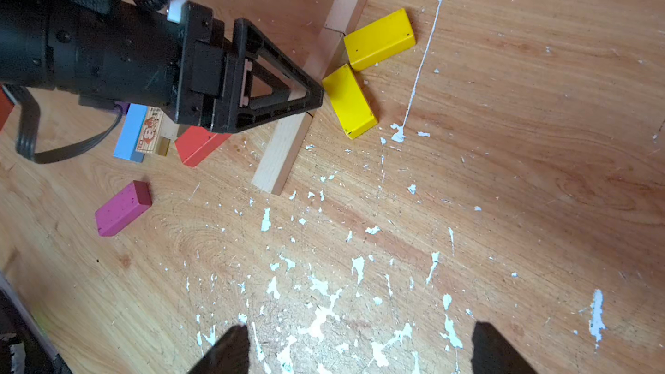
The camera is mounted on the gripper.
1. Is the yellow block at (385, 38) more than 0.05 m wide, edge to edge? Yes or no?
No
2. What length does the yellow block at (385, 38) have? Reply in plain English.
Around 0.059 m long.
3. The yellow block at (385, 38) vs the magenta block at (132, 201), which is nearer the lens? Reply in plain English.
Going with the yellow block.
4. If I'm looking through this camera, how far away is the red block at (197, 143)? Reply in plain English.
It's 0.313 m away.
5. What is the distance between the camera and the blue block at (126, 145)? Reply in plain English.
Estimated at 0.349 m.
